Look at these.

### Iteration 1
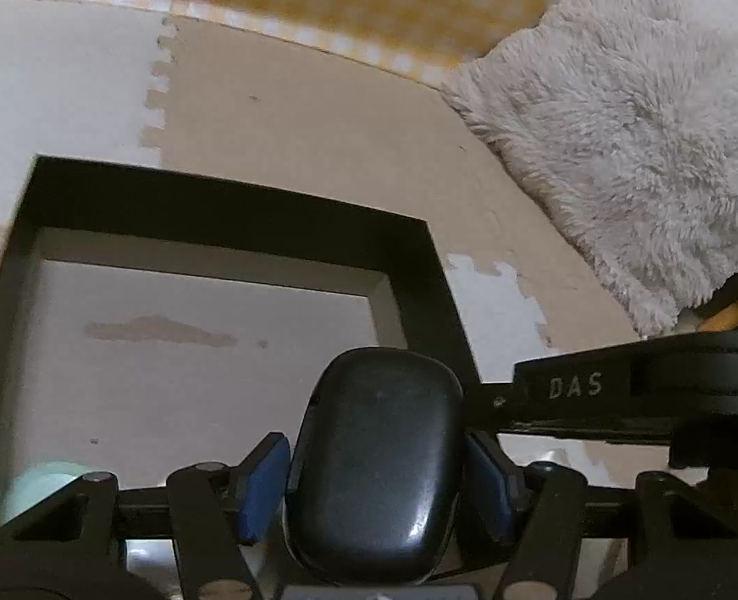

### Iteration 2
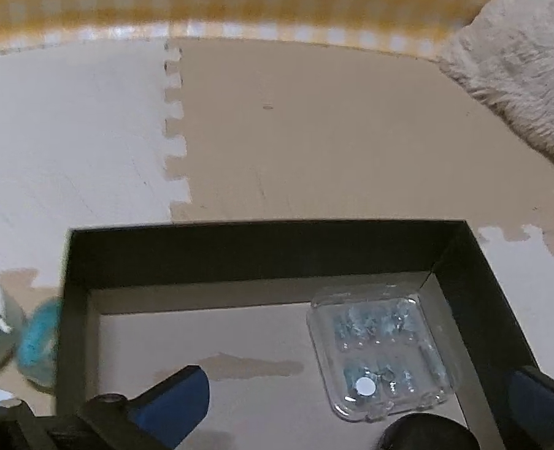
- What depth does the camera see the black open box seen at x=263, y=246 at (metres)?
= 0.217
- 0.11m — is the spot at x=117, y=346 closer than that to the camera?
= no
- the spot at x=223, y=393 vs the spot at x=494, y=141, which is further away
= spot at x=494, y=141
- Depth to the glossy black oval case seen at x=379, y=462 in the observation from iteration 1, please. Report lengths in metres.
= 0.131
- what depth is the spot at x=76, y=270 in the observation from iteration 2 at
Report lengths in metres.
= 0.190
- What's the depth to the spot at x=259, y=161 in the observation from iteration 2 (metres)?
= 0.338
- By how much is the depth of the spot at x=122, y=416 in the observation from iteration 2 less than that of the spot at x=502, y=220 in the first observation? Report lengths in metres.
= 0.364
